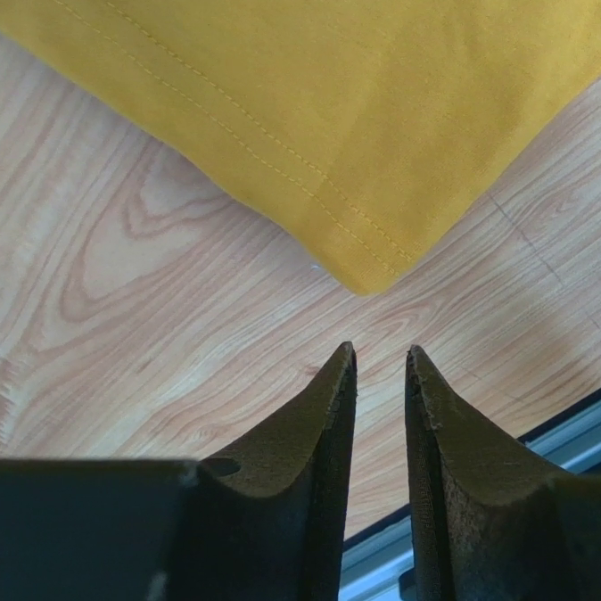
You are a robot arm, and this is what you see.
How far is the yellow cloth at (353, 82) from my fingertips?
7.2 cm.
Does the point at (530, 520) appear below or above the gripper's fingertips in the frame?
Below.
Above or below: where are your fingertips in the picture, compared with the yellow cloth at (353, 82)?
Below.
